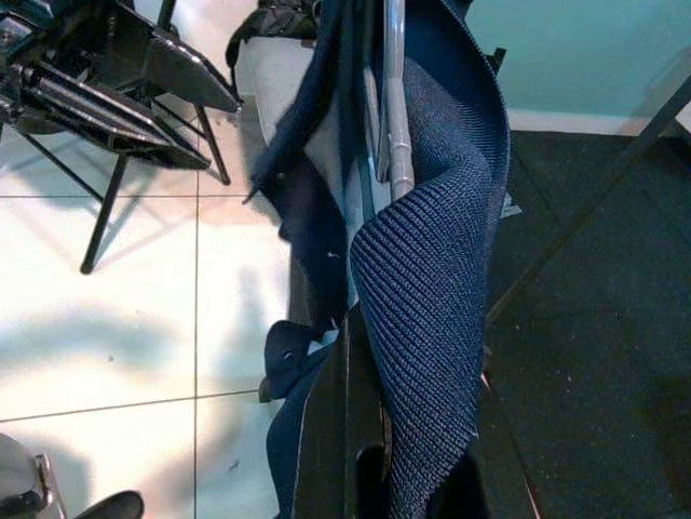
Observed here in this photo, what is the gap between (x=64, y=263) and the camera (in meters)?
0.933

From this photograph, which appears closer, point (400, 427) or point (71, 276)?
point (400, 427)

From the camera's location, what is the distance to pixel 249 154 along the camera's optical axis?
118.6 cm

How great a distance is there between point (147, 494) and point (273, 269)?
490mm

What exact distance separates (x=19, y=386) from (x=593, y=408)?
3.628 feet

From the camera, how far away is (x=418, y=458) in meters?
0.061

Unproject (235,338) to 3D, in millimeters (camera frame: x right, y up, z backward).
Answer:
(-224, -173, -905)

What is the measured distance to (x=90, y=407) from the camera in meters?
0.792

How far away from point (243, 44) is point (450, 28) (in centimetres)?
102.1

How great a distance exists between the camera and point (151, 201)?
1056mm

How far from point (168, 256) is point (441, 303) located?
3.295ft

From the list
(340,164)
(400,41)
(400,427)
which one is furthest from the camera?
(340,164)

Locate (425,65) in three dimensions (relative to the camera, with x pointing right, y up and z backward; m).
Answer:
(0.021, 0.049, -0.112)

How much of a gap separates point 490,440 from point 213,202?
3.568 ft

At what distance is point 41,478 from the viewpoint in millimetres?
487

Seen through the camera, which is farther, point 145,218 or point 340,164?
point 145,218

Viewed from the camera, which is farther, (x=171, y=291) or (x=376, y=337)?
(x=171, y=291)

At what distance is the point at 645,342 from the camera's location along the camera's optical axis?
101.6 centimetres

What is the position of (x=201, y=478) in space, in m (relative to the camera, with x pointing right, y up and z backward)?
(-0.248, -0.388, -0.758)

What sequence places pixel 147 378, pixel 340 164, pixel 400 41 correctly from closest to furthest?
pixel 400 41 < pixel 340 164 < pixel 147 378

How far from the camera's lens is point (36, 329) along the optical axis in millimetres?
849

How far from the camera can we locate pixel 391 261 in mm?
64
